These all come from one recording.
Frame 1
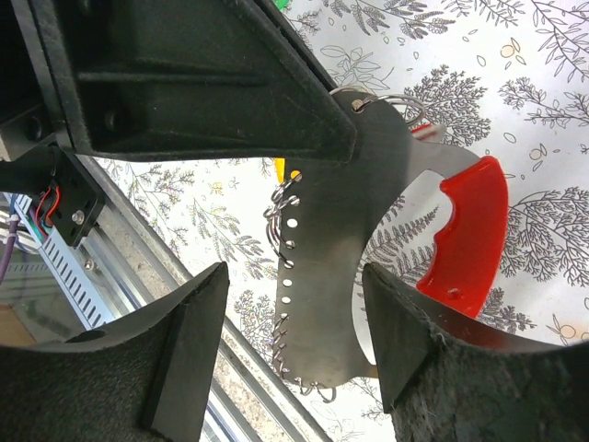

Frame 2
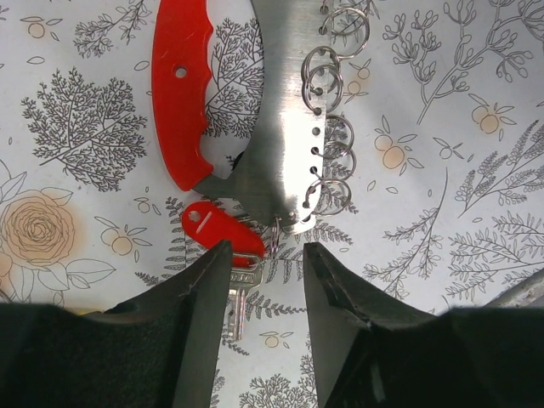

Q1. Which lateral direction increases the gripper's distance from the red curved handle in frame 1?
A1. left

